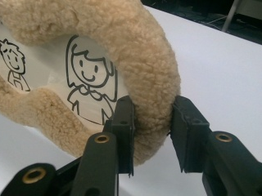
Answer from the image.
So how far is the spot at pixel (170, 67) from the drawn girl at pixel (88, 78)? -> I get 5.5 centimetres.
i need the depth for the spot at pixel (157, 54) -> Somewhere near 8.4 centimetres.
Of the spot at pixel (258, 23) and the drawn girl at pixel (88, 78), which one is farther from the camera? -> The spot at pixel (258, 23) is the more distant one.
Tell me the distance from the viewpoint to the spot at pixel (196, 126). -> Roughly 7.2 centimetres from the viewpoint.
